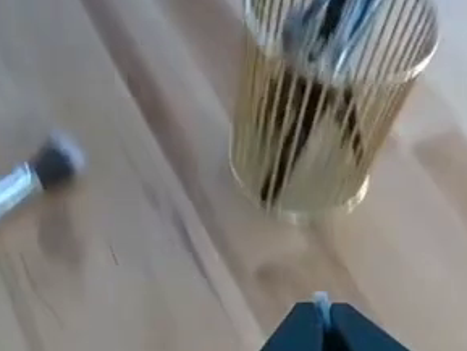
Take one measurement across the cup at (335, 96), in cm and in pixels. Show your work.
Physical size ≈ 6.9 cm
Edges: (242, 64), (396, 117)
Size in pixels = √((396 − 242)² + (117 − 64)²) = 163 px
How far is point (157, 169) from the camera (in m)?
0.28
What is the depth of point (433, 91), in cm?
34.4
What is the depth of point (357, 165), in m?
0.25
